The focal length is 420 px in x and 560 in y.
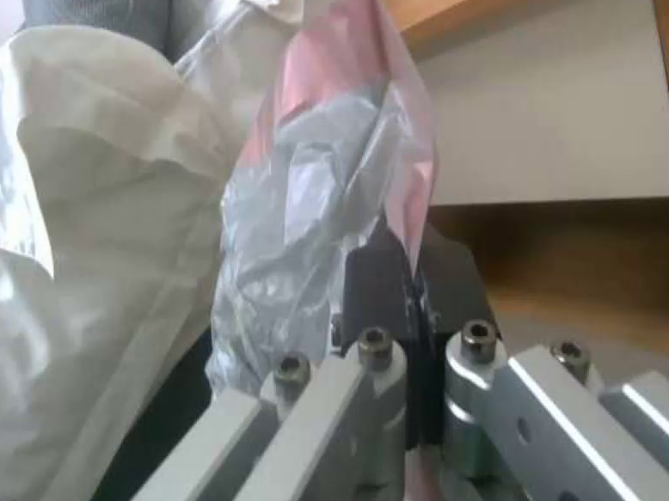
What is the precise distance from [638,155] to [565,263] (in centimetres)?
32.6

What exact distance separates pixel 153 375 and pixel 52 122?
173 mm

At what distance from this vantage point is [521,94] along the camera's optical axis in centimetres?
33.2

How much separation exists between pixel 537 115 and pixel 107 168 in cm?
38.5

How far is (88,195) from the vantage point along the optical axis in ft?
1.276

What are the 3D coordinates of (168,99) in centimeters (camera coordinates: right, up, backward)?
(-17.0, 11.7, -43.5)

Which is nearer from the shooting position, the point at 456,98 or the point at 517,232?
the point at 456,98

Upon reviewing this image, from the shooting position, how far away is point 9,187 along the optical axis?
1.066 ft

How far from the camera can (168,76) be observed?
1.461ft

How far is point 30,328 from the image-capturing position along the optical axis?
1.040 ft

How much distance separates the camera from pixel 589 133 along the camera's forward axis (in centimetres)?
31.3

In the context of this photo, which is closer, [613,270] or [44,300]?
[44,300]

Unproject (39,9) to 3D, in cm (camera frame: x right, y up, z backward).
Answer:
(-40.3, 24.9, -58.5)

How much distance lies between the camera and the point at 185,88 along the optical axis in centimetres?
46.4

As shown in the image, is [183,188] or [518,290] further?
[518,290]

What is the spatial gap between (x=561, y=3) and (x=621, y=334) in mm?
360

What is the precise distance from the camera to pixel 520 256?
65.3 cm
